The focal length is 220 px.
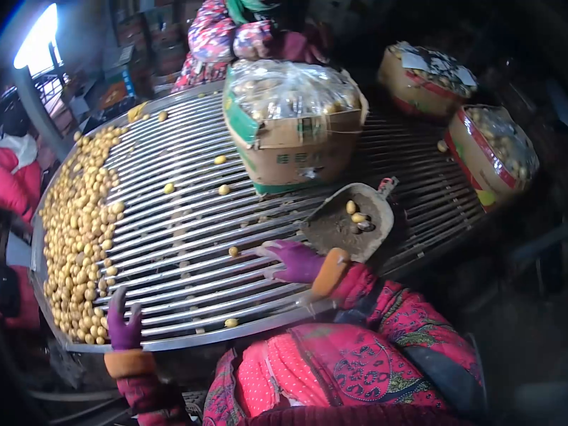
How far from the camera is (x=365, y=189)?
585mm

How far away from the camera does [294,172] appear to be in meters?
0.544

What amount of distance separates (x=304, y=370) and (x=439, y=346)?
0.167 metres

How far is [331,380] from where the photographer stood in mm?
176

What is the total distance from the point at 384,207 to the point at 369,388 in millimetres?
505

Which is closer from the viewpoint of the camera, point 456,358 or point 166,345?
point 456,358

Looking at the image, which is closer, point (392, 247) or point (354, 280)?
point (354, 280)

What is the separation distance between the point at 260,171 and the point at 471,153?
79.2cm

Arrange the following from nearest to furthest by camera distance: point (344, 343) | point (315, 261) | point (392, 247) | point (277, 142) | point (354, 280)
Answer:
1. point (344, 343)
2. point (354, 280)
3. point (315, 261)
4. point (277, 142)
5. point (392, 247)

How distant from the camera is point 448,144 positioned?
0.763 metres

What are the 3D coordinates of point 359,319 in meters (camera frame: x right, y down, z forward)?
(0.143, 0.208, 0.371)

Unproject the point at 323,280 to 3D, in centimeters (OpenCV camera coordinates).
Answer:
(6.8, 11.9, 37.2)

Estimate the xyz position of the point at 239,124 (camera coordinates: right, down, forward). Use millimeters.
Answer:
(-103, -198, 459)

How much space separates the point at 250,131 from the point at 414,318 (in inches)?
18.34

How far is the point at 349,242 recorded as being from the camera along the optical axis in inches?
22.69

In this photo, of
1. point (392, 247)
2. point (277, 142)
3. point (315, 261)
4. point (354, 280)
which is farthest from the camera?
point (392, 247)

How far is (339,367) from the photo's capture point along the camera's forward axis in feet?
0.618

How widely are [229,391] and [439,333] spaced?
296mm

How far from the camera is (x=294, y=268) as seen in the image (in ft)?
1.329

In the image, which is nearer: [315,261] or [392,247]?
[315,261]

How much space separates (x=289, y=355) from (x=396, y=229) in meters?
0.528

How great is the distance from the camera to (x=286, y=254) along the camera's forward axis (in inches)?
16.43

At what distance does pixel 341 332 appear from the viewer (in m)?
0.260
